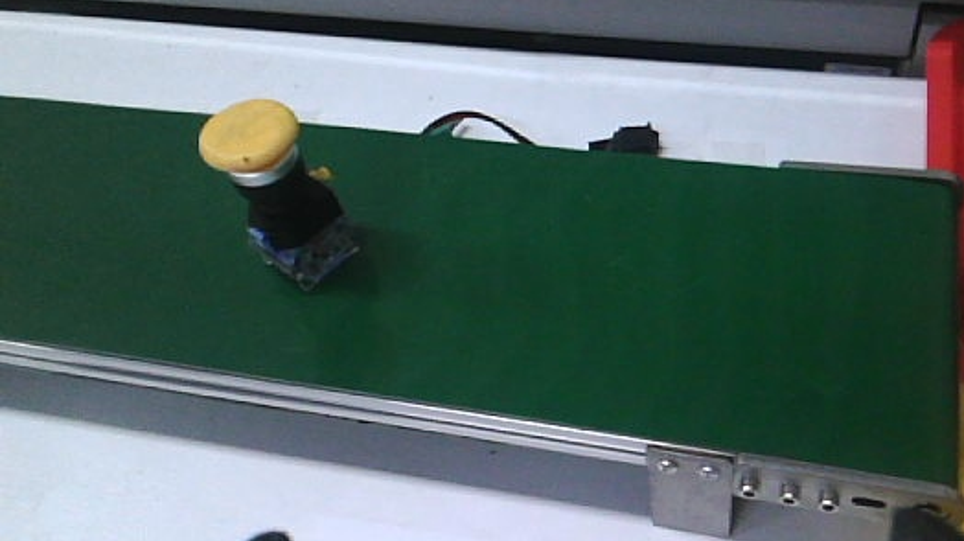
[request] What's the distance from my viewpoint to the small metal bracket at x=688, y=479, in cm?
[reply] The small metal bracket at x=688, y=479 sits about 34.7 centimetres away.
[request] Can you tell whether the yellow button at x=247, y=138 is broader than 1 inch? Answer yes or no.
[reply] yes
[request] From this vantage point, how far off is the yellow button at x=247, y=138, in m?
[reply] Maybe 0.339 metres.
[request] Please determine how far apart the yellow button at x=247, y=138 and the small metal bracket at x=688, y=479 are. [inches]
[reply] I'd say 8.2 inches.
